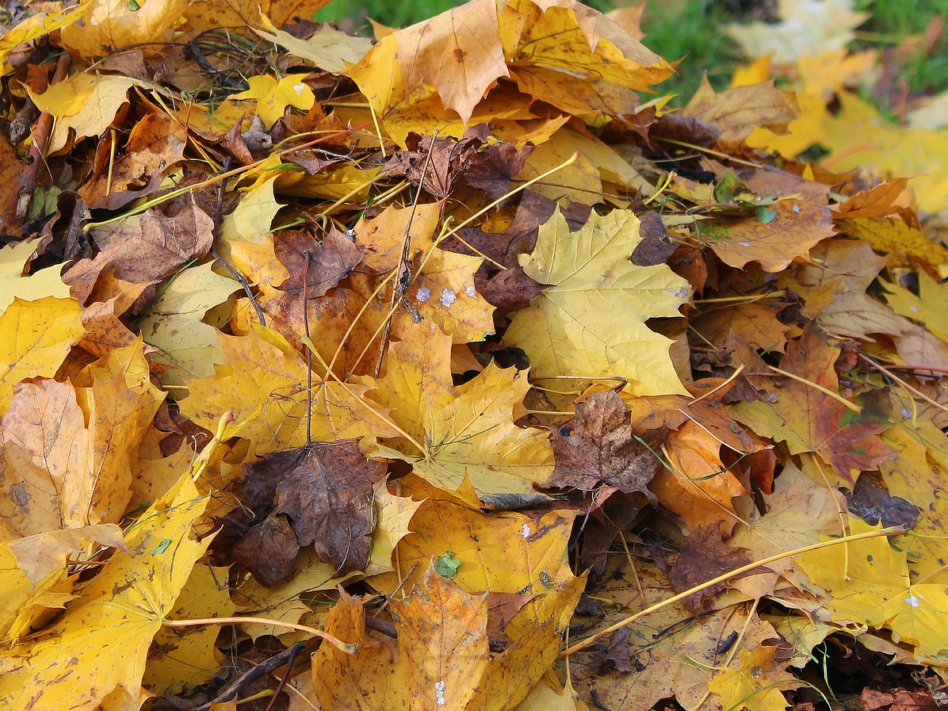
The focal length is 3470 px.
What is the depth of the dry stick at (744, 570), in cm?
230.5
